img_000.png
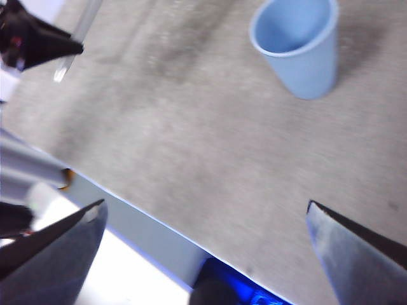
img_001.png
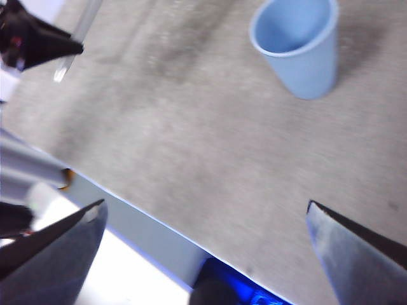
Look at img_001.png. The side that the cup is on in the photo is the right.
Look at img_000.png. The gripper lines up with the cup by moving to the right.
